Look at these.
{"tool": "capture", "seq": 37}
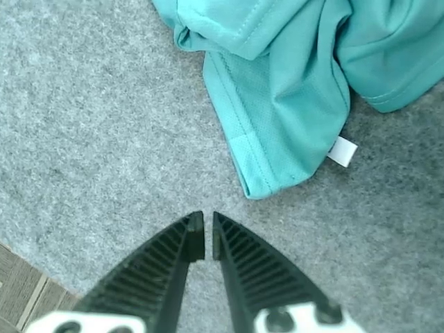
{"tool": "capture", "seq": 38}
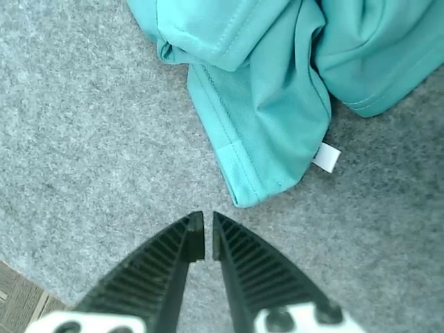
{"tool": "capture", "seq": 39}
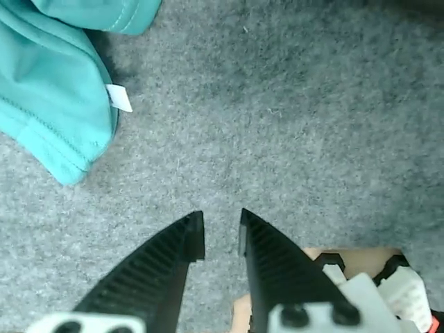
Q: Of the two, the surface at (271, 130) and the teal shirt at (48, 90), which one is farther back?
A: The surface at (271, 130), it's more distant.
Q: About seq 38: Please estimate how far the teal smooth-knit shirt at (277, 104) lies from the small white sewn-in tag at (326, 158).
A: I get 41 mm.
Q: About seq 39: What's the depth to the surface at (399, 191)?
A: Depth: 204 mm.
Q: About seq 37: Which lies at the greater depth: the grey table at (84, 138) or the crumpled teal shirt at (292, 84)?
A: The farther one is the grey table.
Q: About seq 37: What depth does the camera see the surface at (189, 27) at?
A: Around 167 mm.
